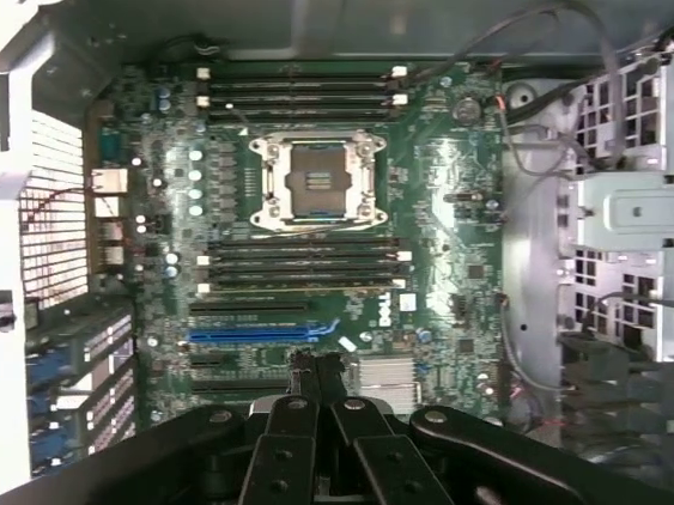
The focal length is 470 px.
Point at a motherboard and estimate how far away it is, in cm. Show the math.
Pixel: (308, 206)
Edge pixels: (101, 246), (501, 236)
Size in the image = sqrt((501 - 101)^2 + (246 - 236)^2) = 400 px
True size ≈ 30.2 cm
Distance from the camera = focal length * true size / size in the image = 470 * 30.2 / 400 = 35.5 cm
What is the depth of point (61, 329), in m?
0.263
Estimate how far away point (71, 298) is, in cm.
29.6
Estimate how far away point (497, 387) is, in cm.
36.9
